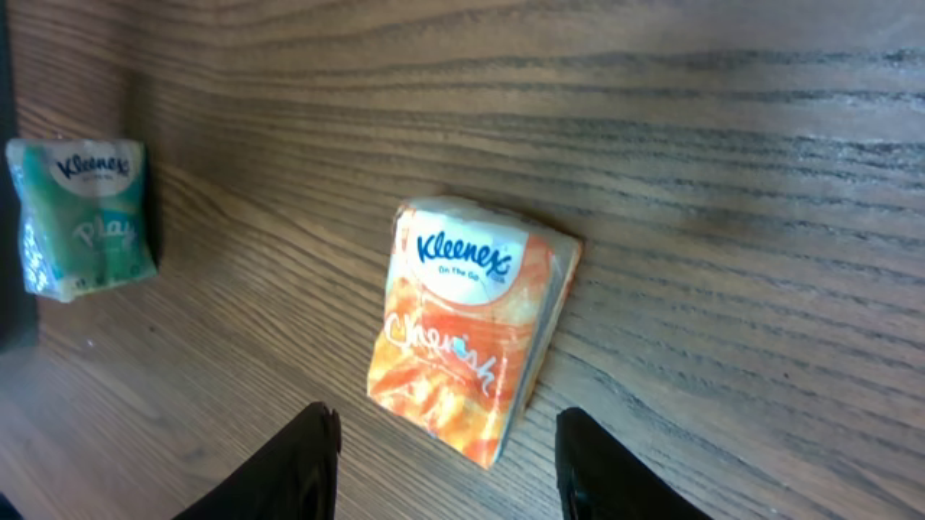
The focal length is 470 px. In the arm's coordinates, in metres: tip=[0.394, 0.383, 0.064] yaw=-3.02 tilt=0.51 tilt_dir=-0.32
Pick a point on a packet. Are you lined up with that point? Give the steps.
Packet: pixel (483, 265)
Spot straight below the gripper: (529, 351)
Offset right in the image ~ -0.013 m
Offset up in the image ~ 0.025 m
Image right, in the arm's axes = (cos(yaw), sin(yaw)) = (cos(-3.02), sin(-3.02)) = (-0.993, -0.121)
Image up, in the arm's axes = (-sin(yaw), cos(yaw)) = (0.121, -0.993)
Move = offset right * image right + offset up * image up = -0.013 * (-0.993, -0.121) + 0.025 * (0.121, -0.993) = (0.016, -0.023) m
New position = tip + move = (0.394, 0.383) + (0.016, -0.023) = (0.410, 0.360) m
Distance to move = sqrt(0.016**2 + (-0.023)**2) = 0.028 m
Lined up (within 0.02 m)? 0.028 >= 0.02, so no
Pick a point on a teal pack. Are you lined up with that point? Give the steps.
Teal pack: pixel (78, 178)
Spot straight below the gripper: (529, 351)
Offset right in the image ~ -0.215 m
Offset up in the image ~ 0.043 m
Image right, in the arm's axes = (cos(yaw), sin(yaw)) = (cos(-3.02), sin(-3.02)) = (-0.993, -0.121)
Image up, in the arm's axes = (-sin(yaw), cos(yaw)) = (0.121, -0.993)
Move = offset right * image right + offset up * image up = -0.215 * (-0.993, -0.121) + 0.043 * (0.121, -0.993) = (0.219, -0.017) m
New position = tip + move = (0.394, 0.383) + (0.219, -0.017) = (0.613, 0.366) m
Distance to move = sqrt(0.219**2 + (-0.017)**2) = 0.220 m
Lined up (within 0.02 m)? 0.220 >= 0.02, so no
